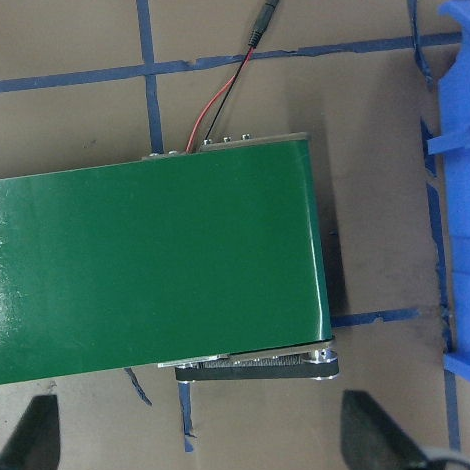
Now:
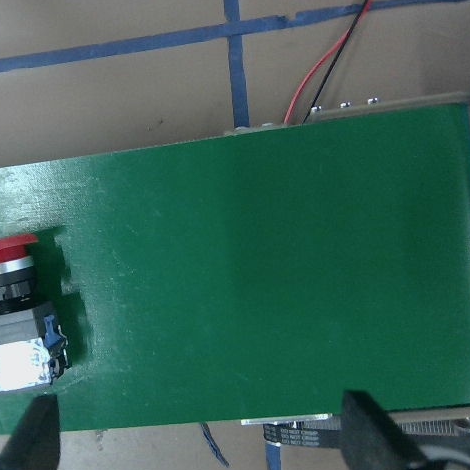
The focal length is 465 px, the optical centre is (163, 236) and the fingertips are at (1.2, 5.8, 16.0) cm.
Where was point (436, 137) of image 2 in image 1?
[286, 164]
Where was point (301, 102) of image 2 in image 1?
[201, 129]
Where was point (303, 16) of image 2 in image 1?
[202, 62]
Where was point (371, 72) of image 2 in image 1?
[252, 107]
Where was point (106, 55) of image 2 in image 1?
[47, 86]
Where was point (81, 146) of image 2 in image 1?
[25, 162]
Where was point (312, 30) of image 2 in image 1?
[208, 73]
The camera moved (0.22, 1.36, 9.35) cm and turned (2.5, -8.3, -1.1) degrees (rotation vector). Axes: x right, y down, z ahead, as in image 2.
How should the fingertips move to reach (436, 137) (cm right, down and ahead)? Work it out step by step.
Match in image 1: (286, 164)
Lens distortion: small
Corrected for the turn = (286, 164) rotated by (-2.5, 8.3, 1.1) degrees = (362, 185)
Parallax in x = 362 - 436 = -74 px
Pixels from centre = 362 - 163 = 199 px
Depth = (focal length * move right - pixels from centre * move ahead) / parallax = (465 * 0.22 - 199 * 9.35) / (-74) = (102.3 - 1860.65) / (-74) = -1758.35 / (-74) = 23.8 cm
Right of the camera = (x - centre x) * depth / focal length = (436 - 163) * 23.8 / 465 = 14.0 cm
Down from the camera = (y - centre y) * depth / focal length = (137 - 236) * 23.8 / 465 = -5.1 cm
From the fingertips = (right, down, depth) - fingertips = (14.0, -5.1, 23.8) - (1.2, 5.8, 16.0) = (12.8, -10.9, 7.8) cm
Would closing now pinch that exact spot? no
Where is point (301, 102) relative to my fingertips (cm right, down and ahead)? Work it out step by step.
Match in image 1: (201, 129)
Lens distortion: small
Corrected for the turn = (201, 129) rotated by (-2.5, 8.3, 1.1) degrees = (271, 149)
Parallax in y = 149 - 102 = 47 px
Pixels from centre = 149 - 236 = -87 px
Depth = (focal length * move down - pixels from centre * move ahead) / parallax = (465 * 1.36 - (-87) * 9.35) / 47 = (632.4 - (-813.45)) / 47 = 1445.85 / 47 = 30.8 cm
Right of the camera = (x - centre x) * depth / focal length = (301 - 163) * 30.8 / 465 = 9.1 cm
Down from the camera = (y - centre y) * depth / focal length = (102 - 236) * 30.8 / 465 = -8.9 cm
From the fingertips = (right, down, depth) - fingertips = (9.1, -8.9, 30.8) - (1.2, 5.8, 16.0) = (7.9, -14.7, 14.8) cm
Would closing now pinch that exact spot? no
